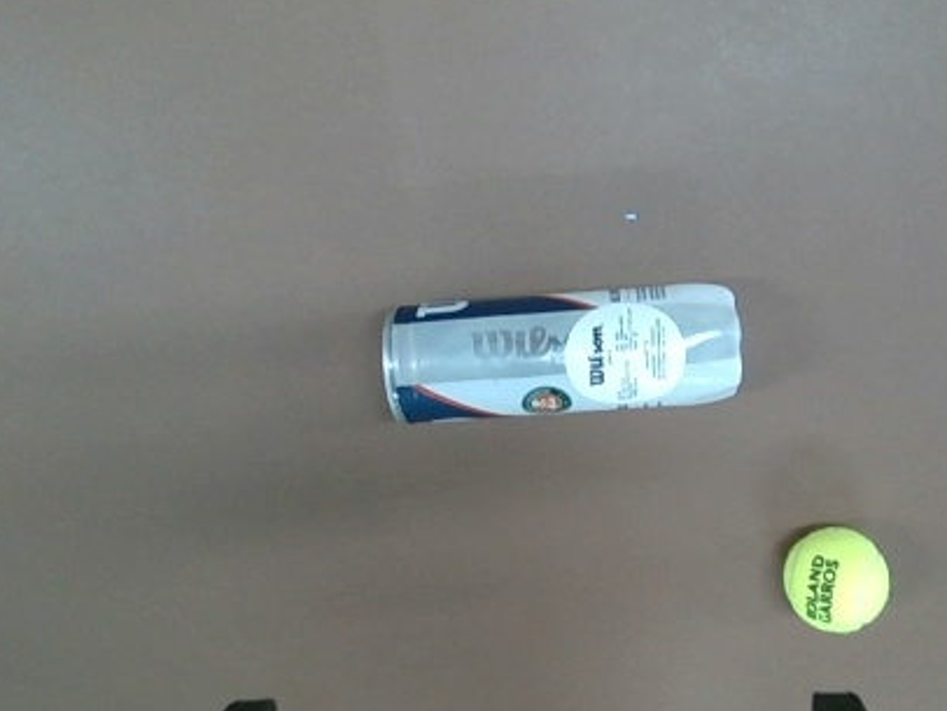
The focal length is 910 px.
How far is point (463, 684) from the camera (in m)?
0.664
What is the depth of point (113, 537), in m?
0.637
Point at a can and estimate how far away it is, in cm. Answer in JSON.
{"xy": [656, 343], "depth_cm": 53.1}
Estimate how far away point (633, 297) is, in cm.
54.3
